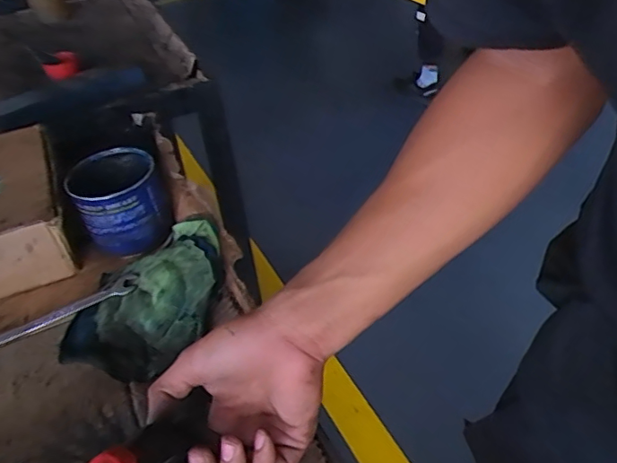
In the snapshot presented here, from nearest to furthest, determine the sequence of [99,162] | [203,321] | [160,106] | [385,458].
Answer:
1. [203,321]
2. [99,162]
3. [160,106]
4. [385,458]

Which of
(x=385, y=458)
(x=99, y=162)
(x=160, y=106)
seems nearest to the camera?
(x=99, y=162)

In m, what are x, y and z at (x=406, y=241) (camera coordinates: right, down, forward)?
(0.066, 0.007, 0.362)

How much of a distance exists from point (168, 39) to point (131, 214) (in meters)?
0.685

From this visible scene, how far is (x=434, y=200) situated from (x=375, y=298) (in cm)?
7.7

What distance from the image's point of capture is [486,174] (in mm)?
358

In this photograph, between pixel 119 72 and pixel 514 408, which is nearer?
pixel 514 408

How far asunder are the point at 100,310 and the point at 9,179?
230 millimetres

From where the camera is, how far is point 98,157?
64.6cm

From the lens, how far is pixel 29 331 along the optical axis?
0.553 metres

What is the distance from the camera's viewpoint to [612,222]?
12.05 inches

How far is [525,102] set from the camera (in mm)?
347

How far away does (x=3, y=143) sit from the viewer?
710 millimetres

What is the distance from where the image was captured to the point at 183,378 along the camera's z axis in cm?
39.1

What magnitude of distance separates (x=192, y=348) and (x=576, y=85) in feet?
1.040

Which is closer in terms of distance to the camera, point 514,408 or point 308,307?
point 308,307

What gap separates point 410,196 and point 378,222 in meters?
0.028

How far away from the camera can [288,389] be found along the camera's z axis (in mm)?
364

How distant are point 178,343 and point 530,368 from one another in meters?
0.319

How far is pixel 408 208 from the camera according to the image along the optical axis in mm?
362

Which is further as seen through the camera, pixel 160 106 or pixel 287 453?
pixel 160 106

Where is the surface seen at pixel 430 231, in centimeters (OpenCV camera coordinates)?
(8.2, 0.0, 36.1)

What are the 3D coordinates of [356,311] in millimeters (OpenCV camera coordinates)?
(33, 55, 366)
